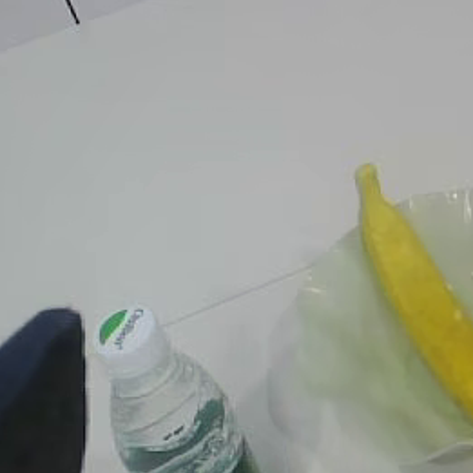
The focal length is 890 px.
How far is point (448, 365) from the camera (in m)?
0.53
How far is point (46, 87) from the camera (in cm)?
101.7
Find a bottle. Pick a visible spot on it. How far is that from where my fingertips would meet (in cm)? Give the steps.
Where the fingertips would meet: at (301, 372), depth ~ 12.0 cm
Bottle: at (187, 459), depth ~ 42.7 cm
Forward = object depth - fingertip depth = 42.7 - 12.0 = 30.7 cm
Right of the fingertips ~ -4.9 cm
Down from the fingertips ~ 12.2 cm
Total distance = sqrt(forward**2 + right**2 + down**2) = sqrt(30.7**2 + (-4.9)**2 + 12.2**2) = 33.4 cm
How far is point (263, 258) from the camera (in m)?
0.69
